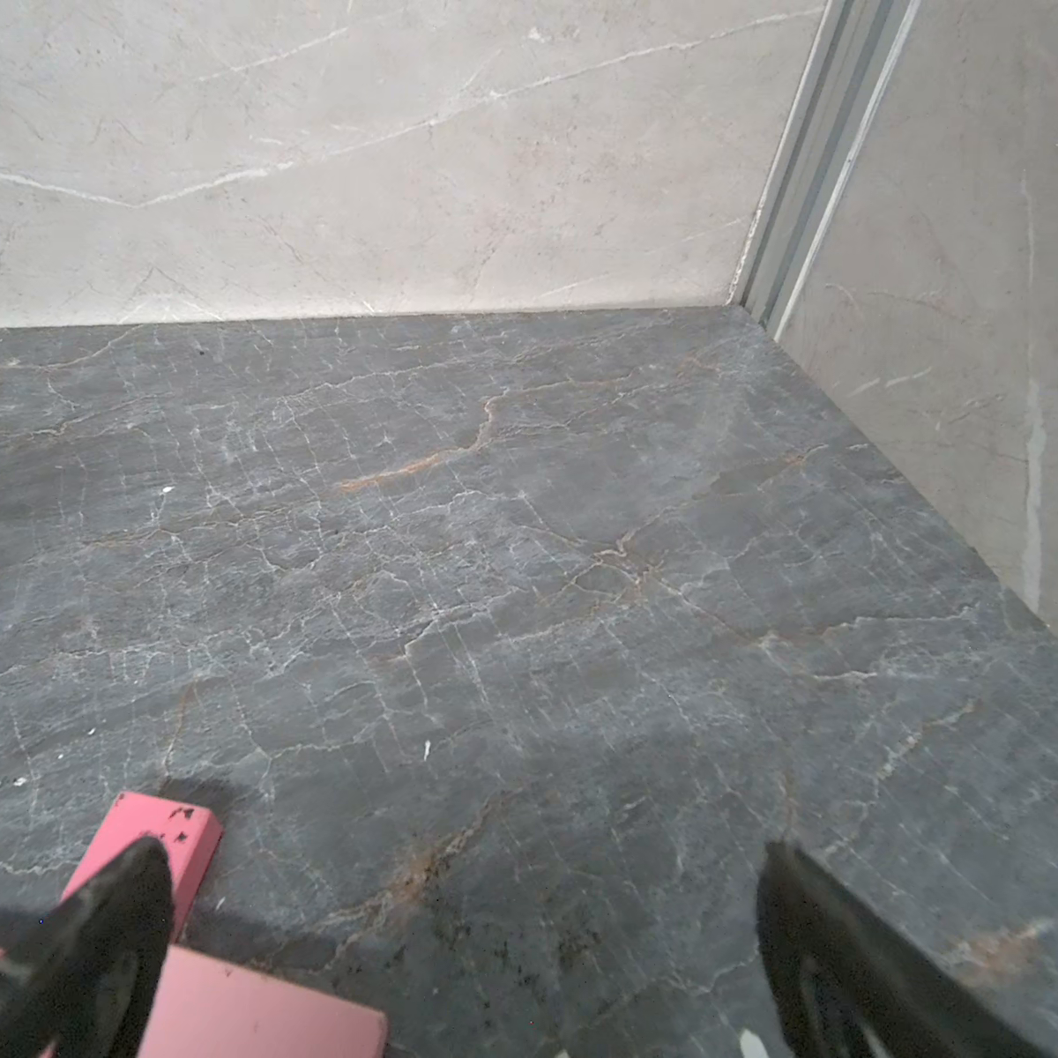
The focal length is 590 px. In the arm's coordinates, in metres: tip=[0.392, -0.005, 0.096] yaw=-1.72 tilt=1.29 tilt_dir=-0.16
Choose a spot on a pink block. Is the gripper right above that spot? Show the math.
Pink block: pixel (189, 828)
Going straight down, the gripper lands at: (462, 1000)
Gap right in the image ≈ -0.078 m
Gap up in the image ≈ 0.032 m
Image right, in the arm's axes = (cos(yaw), sin(yaw)) = (cos(-1.72), sin(-1.72)) = (-0.149, -0.989)
Image up, in the arm's axes = (-sin(yaw), cos(yaw)) = (0.989, -0.149)
Move = gap right × image right + gap up × image up = -0.078 × (-0.149, -0.989) + 0.032 × (0.989, -0.149) = (0.043, 0.072) m
Target = tip + move = (0.392, -0.005) + (0.043, 0.072) = (0.435, 0.067) m
Length of the move = √(0.043² + 0.072²) = 0.084 m
Lined up (within 0.02 m)? 0.084 ≥ 0.02, so no
